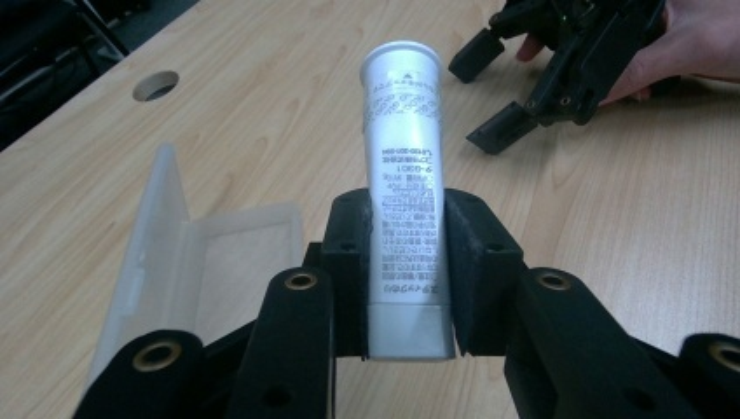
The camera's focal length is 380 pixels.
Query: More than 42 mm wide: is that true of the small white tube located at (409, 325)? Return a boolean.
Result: False
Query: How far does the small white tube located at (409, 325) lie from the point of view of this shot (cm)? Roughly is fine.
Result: 8
